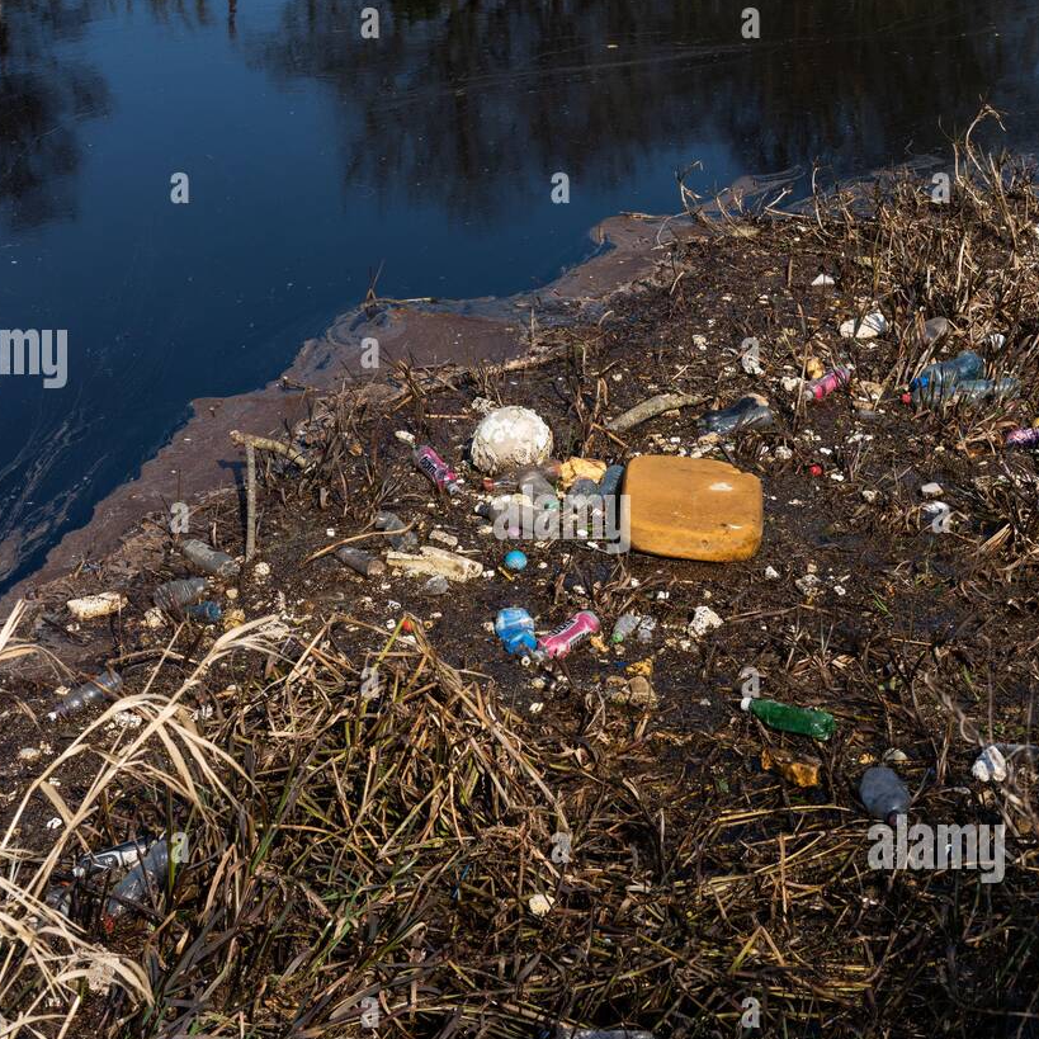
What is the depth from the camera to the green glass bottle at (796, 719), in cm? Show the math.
Opposite edges: (746, 709), (836, 728)
True span parallel to the image plane: about 21.2 cm
Apparent span = sqrt((836 - 746)^2 + (728 - 709)^2) = 92 px
Focal length: about 1380 px
Depth = focal length * true span / apparent span = 1380 * 21.2 / 92 = 318.0 cm
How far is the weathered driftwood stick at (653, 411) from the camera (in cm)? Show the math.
Opposite edges: (605, 429), (698, 394)
True span parallel to the image plane: about 32.2 cm
Apparent span = sqrt((698 - 605)^2 + (429 - 394)^2) = 99 px
Depth = focal length * true span / apparent span = 1380 * 32.2 / 99 = 448.8 cm
